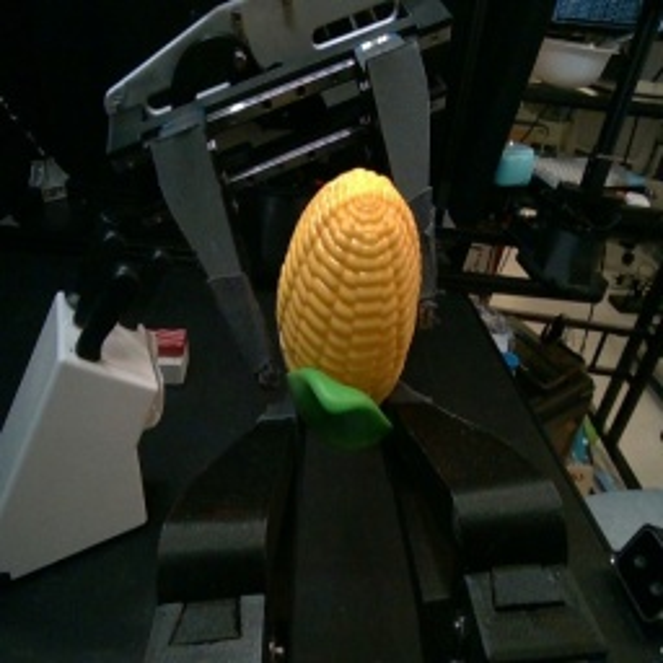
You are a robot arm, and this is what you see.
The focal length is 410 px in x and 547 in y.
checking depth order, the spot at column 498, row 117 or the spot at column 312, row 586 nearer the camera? spot at column 312, row 586
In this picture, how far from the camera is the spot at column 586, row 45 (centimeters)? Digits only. 85.0
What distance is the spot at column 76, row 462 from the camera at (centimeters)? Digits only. 28.1
